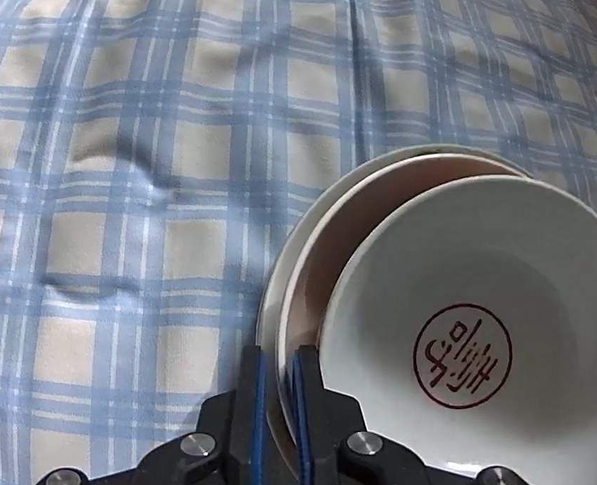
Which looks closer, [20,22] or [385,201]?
[385,201]

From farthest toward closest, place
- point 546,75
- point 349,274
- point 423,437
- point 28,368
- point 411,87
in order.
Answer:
point 546,75, point 411,87, point 28,368, point 423,437, point 349,274

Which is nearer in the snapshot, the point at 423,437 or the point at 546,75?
the point at 423,437

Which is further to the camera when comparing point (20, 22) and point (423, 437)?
point (20, 22)

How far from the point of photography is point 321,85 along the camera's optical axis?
23.5 centimetres

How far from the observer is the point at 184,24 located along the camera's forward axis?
0.219 metres

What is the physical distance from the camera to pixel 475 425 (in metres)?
0.142

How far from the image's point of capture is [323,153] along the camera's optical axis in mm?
223

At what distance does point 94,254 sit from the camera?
18.0 centimetres

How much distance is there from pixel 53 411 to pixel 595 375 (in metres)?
0.216

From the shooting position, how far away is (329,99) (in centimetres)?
23.3

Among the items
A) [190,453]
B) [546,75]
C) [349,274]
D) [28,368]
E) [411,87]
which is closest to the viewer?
[190,453]

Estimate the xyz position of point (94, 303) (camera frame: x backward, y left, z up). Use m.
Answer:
(-0.175, 0.089, -0.027)

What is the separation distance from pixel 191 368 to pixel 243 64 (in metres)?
0.159

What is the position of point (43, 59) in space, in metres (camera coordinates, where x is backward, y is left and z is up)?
(-0.201, 0.144, 0.105)

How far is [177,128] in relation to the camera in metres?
0.204

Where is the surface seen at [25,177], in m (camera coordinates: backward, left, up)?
(-0.184, 0.135, 0.033)

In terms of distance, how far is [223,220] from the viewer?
7.94 inches

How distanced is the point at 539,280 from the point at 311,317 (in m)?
0.085

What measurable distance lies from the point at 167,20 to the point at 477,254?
0.663ft

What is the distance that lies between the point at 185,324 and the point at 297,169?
0.306 feet

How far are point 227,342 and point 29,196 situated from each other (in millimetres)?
120

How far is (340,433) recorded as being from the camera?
3.32 inches
